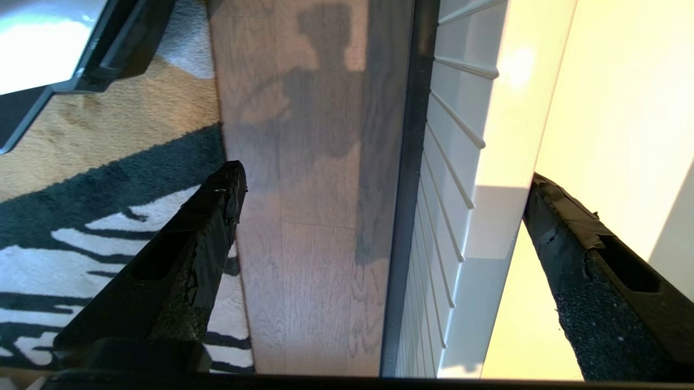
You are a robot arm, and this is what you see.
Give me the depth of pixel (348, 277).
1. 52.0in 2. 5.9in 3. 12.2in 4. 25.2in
4

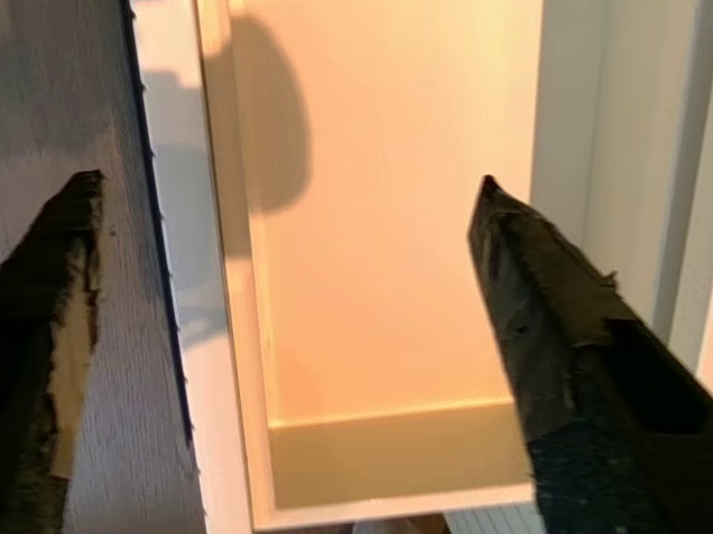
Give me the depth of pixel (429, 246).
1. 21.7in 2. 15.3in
2

